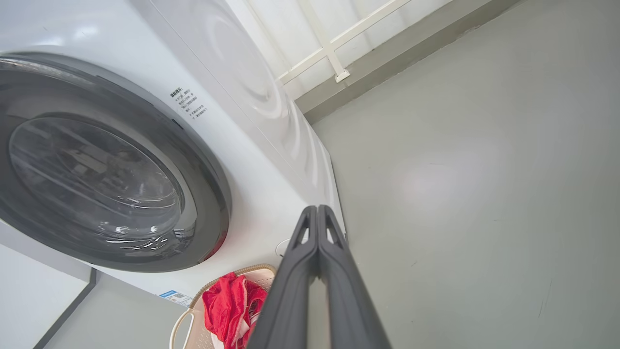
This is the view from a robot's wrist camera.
Of the two, pixel [414, 86] and pixel [559, 281], the one nearest the camera is pixel [559, 281].
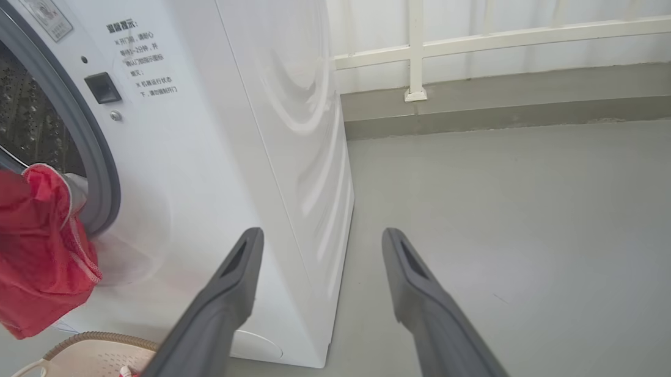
Of the two, pixel [80, 351] and pixel [412, 21], the one nearest the camera is pixel [80, 351].
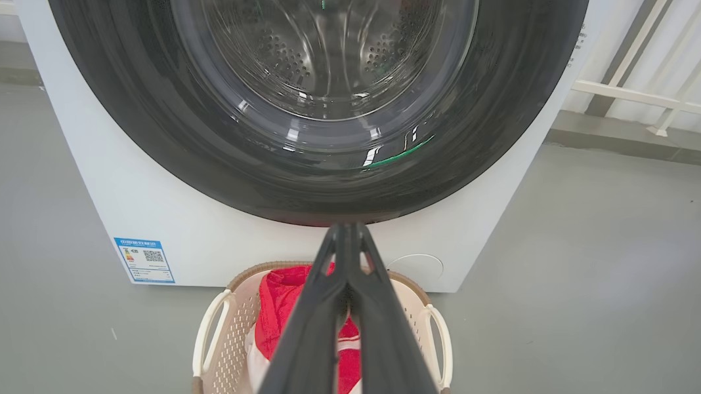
Of the two, pixel [63, 186] and pixel [505, 161], the one nearest the camera is pixel [505, 161].
